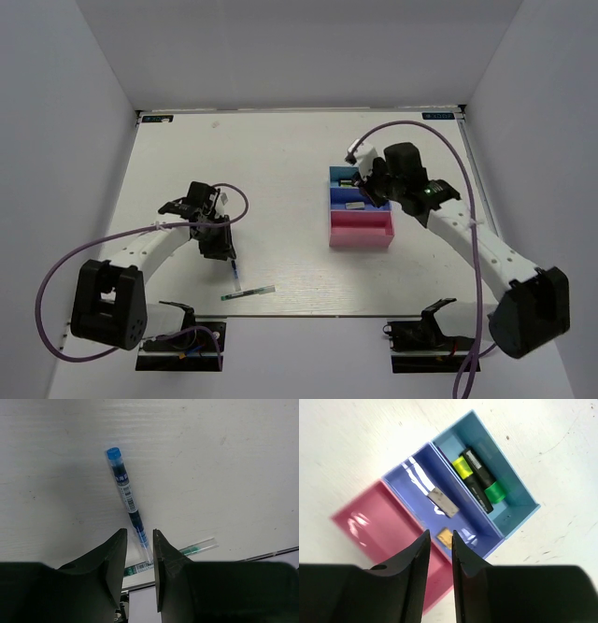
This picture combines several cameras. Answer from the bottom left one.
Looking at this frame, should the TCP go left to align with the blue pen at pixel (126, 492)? Yes.
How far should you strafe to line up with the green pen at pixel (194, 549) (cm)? 6.8 centimeters right.
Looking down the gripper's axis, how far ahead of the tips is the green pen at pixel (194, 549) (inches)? 1.3 inches.
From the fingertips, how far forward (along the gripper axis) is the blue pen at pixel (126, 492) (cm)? 2.5 centimeters.
